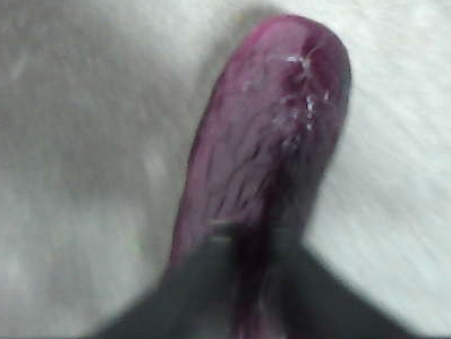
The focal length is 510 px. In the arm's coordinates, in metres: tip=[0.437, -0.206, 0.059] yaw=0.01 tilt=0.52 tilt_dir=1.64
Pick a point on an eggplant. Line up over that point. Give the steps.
Eggplant: pixel (266, 146)
Where the gripper would land: (251, 239)
Error right in the picture ≈ 0.004 m
Error up in the picture ≈ 0.025 m
Picture right, in the arm's axes = (cos(yaw), sin(yaw)) = (cos(0.01), sin(0.01)) = (1.000, 0.010)
Picture up, in the arm's axes = (-sin(yaw), cos(yaw)) = (-0.010, 1.000)
Move = error right × picture right + error up × picture up = 0.004 × (1.000, 0.010) + 0.025 × (-0.010, 1.000) = (0.004, 0.025) m
New position = tip + move = (0.437, -0.206) + (0.004, 0.025) = (0.441, -0.181) m
Distance to move = √(0.004² + 0.025²) = 0.025 m
Lined up before moving (within 0.02 m)? 0.025 ≥ 0.02, so no
